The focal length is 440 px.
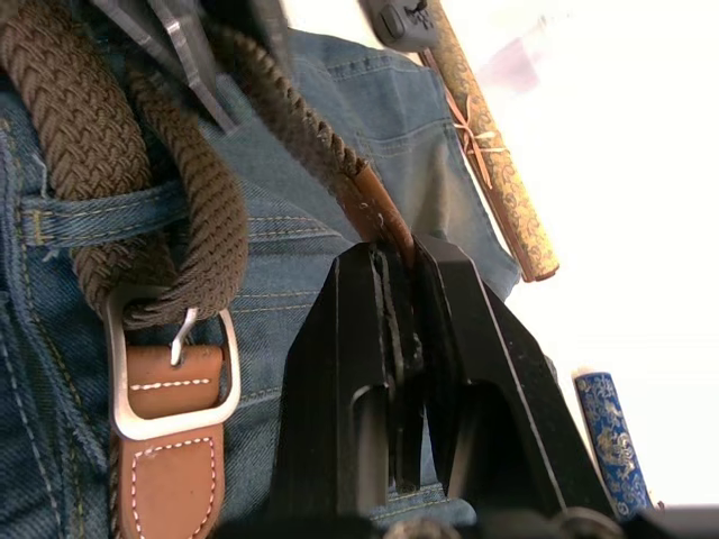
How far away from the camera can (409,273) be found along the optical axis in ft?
0.261

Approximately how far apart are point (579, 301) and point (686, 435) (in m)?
0.198

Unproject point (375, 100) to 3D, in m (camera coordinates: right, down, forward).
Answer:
(0.014, -0.136, 0.359)

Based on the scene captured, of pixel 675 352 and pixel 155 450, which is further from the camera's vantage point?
pixel 675 352

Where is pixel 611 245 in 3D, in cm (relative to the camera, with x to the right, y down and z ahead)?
(33.0, -2.8, 56.8)

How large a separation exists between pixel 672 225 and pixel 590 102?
191mm

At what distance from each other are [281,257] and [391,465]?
5.39 inches

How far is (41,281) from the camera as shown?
11.6cm

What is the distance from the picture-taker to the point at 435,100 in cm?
46.3

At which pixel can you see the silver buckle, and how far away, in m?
[174, 376], 0.128 m

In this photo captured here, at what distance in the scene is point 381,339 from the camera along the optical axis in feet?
0.208

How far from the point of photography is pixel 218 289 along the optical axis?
129 millimetres

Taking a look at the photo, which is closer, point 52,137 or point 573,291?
point 52,137

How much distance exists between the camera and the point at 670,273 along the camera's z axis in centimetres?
53.5

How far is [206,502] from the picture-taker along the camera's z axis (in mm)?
127

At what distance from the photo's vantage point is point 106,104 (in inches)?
4.64

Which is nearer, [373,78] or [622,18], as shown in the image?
[373,78]

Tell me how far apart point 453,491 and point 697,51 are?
2.186 feet
